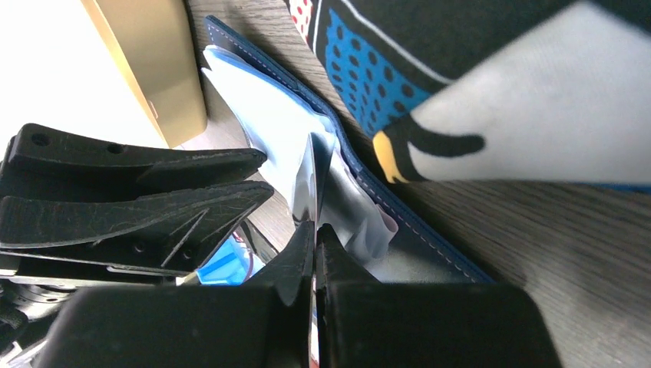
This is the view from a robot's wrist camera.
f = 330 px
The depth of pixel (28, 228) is 0.143 m.
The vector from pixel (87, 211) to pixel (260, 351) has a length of 0.163 m.
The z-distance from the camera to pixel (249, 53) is 0.136 m.
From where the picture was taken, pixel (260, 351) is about 0.033 m away.
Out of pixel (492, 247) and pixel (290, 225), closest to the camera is pixel (492, 247).
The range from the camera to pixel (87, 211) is 0.157 m.
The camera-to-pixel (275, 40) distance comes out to 0.128 m.
